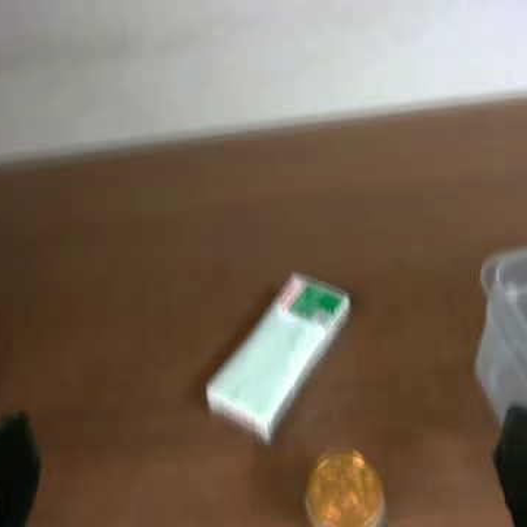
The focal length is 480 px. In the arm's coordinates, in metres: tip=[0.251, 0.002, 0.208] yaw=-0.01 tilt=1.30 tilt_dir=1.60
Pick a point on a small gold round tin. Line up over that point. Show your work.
Small gold round tin: at (344, 489)
Where the gripper would land: below the picture
Offset right in the picture ≈ 0.018 m
Offset up in the picture ≈ 0.057 m
Picture right, in the arm's axes = (cos(yaw), sin(yaw)) = (cos(-0.01), sin(-0.01)) = (1.000, -0.010)
Picture up, in the arm's axes = (-sin(yaw), cos(yaw)) = (0.010, 1.000)
Move = offset right · picture right + offset up · picture up = 0.018 · (1.000, -0.010) + 0.057 · (0.010, 1.000) = (0.019, 0.057) m
Goal = tip + move = (0.251, 0.002) + (0.019, 0.057) = (0.270, 0.059) m
Length of the move = √(0.019² + 0.057²) = 0.060 m
Lined up before moving (within 0.02 m)? 0.060 ≥ 0.02, so no
